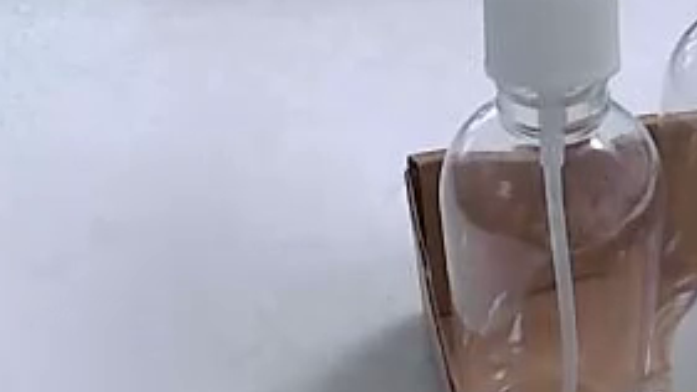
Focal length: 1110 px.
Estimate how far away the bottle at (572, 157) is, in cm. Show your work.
Real span ≈ 4.1 cm
Opposite edges: (442, 166), (655, 152)
Span in the image = sqrt((655 - 442)^2 + (166 - 152)^2) = 213 px
Depth = focal length * real span / span in the image = 1110 * 4.1 / 213 = 21.4 cm
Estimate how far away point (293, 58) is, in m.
0.416
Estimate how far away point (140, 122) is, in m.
0.391
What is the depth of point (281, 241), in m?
0.340
